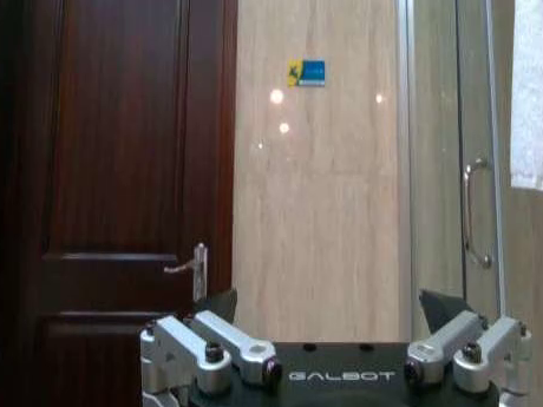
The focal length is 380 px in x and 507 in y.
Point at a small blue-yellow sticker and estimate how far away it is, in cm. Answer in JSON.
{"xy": [303, 72], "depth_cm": 118.7}
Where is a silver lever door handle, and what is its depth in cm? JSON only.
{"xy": [479, 164], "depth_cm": 74.3}
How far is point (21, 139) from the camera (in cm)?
122.0
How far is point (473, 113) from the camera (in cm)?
76.0
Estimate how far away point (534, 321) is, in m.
1.11
